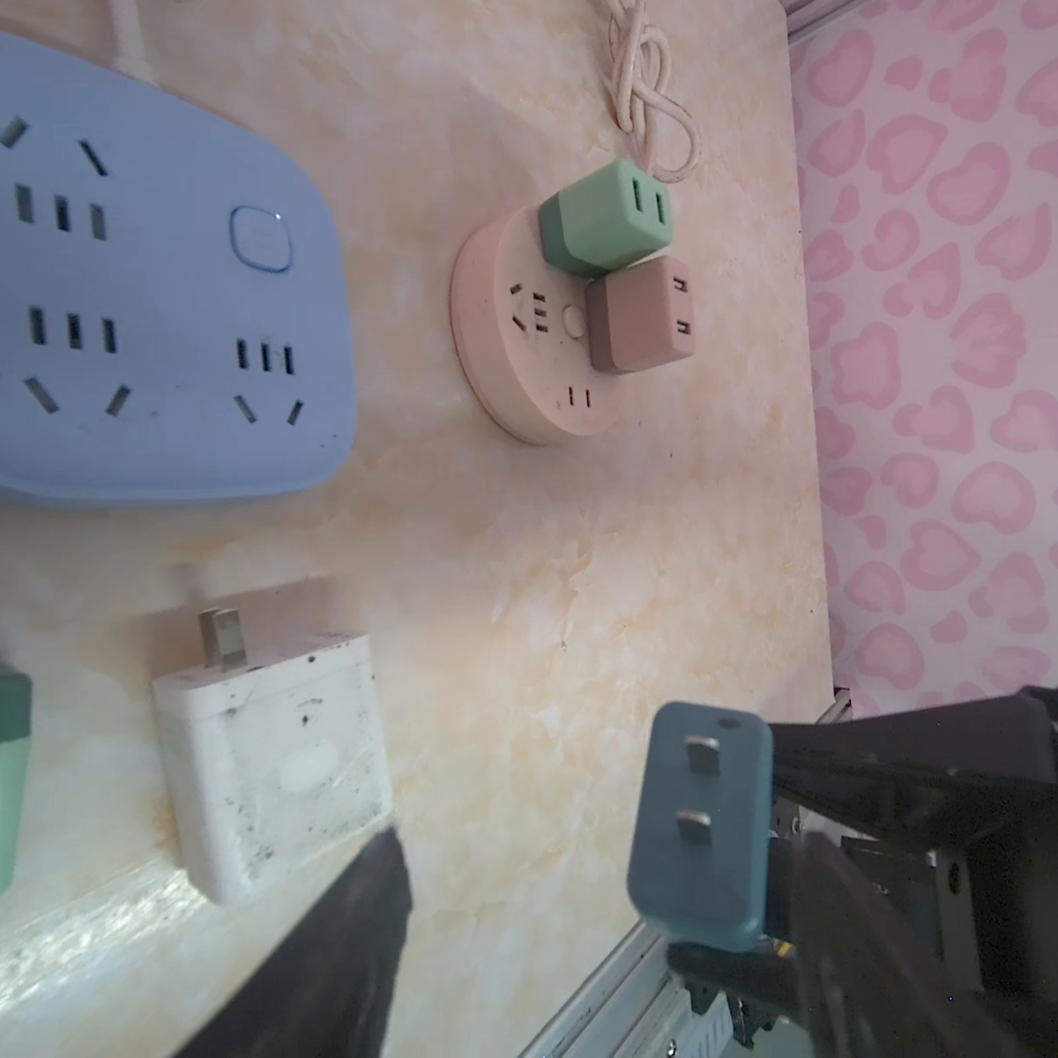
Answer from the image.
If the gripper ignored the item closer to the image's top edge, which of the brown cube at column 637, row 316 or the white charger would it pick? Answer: The white charger
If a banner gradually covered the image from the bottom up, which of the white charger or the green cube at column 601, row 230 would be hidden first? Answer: The white charger
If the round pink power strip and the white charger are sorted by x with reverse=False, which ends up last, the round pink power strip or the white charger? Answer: The round pink power strip
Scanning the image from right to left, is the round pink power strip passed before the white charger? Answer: Yes
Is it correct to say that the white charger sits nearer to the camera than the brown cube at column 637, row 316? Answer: Yes
